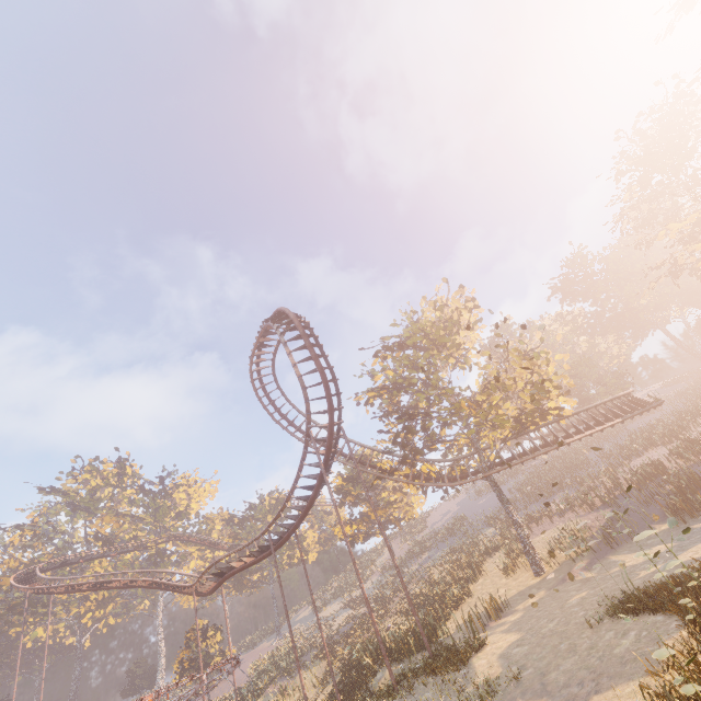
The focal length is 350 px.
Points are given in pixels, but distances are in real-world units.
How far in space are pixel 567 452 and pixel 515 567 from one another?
124 feet

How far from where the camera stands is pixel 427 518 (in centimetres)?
6819

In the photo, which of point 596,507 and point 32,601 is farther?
point 32,601

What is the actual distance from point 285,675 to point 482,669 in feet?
93.4

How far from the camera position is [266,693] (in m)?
29.3

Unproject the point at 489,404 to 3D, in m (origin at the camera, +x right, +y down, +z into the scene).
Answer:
(5.36, 2.10, 13.56)

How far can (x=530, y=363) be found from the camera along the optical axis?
2200 centimetres

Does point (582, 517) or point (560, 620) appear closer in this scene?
point (560, 620)

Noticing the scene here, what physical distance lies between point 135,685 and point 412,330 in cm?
6708

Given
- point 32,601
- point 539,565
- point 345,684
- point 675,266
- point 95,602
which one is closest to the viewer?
point 345,684

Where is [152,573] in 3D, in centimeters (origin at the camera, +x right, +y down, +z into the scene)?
(-3190, 3597, 5656)

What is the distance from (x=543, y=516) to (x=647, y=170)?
36.3 m

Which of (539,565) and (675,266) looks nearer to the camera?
(539,565)

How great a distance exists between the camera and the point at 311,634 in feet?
142

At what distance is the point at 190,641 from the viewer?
38.5 metres

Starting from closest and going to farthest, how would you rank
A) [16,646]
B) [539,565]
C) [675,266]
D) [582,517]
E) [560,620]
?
[560,620], [539,565], [582,517], [675,266], [16,646]

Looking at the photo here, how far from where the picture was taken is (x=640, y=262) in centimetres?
6456

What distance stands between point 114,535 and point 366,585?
54890 mm

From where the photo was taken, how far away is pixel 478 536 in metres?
37.2

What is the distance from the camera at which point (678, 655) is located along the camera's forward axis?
726 centimetres

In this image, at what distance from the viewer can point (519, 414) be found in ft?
77.5

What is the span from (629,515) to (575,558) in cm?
463

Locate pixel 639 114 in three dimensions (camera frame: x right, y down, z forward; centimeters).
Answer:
(2887, -2361, 3506)
